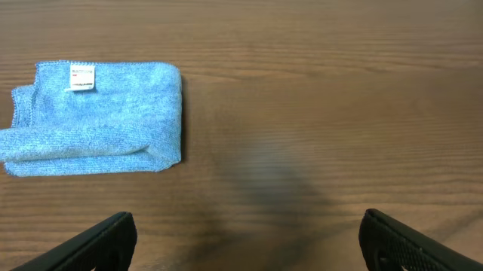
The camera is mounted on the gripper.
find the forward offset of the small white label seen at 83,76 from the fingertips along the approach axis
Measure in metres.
0.175
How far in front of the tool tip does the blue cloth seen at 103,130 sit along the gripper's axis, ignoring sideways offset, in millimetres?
118
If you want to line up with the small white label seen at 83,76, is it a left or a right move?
left
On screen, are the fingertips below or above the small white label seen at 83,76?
below
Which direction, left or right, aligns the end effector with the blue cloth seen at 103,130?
left
